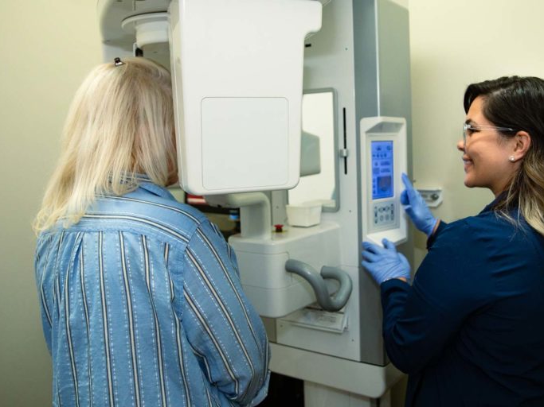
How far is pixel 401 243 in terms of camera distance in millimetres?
1589

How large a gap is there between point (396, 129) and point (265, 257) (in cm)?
54

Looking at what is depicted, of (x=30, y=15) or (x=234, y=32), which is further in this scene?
(x=30, y=15)

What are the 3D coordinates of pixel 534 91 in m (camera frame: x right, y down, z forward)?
(0.55, -0.24, 1.18)

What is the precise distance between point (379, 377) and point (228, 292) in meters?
0.72

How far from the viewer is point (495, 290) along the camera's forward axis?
1.10 meters

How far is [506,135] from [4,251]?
58.2 inches

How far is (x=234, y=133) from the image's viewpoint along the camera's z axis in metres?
0.96

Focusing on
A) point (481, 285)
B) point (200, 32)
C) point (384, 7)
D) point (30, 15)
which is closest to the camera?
point (200, 32)

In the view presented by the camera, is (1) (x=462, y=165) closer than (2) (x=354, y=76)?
No

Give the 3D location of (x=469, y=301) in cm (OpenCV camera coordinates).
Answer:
(39, 20, 111)

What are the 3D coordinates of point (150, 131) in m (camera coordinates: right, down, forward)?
(-0.23, -0.13, 0.98)

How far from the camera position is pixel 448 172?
1.90 m

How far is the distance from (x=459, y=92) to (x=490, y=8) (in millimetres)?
270

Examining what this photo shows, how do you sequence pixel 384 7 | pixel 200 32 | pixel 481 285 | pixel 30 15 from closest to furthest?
pixel 200 32 → pixel 481 285 → pixel 384 7 → pixel 30 15

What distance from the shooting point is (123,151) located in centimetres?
93

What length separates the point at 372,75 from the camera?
141 cm

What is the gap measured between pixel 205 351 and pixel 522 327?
634 millimetres

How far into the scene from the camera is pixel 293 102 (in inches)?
40.5

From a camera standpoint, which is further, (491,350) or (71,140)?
(491,350)

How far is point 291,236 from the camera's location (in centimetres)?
139

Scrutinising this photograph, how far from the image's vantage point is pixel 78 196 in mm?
908

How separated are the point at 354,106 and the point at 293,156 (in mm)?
474
